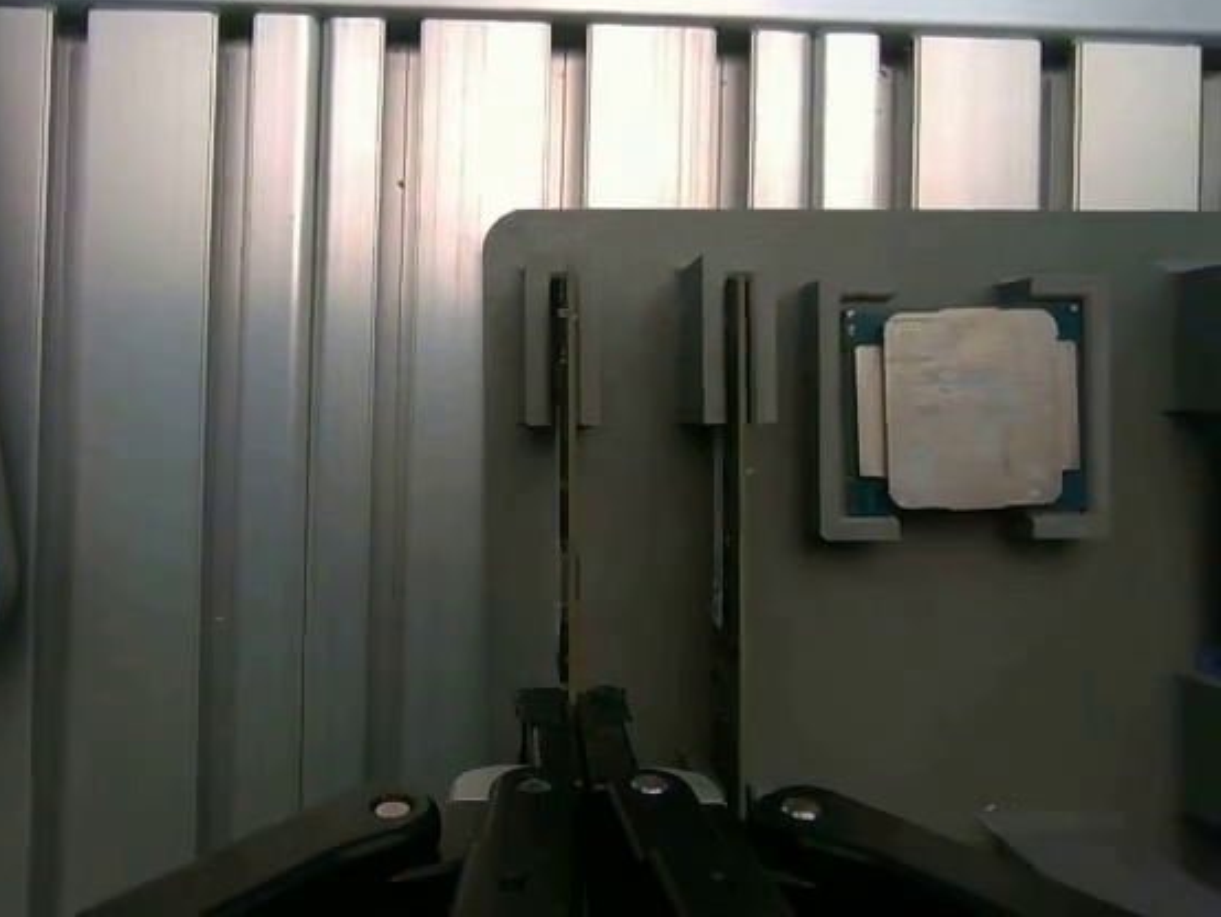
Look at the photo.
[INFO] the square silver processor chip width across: 4.2 cm.
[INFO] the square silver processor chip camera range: 18.6 cm.
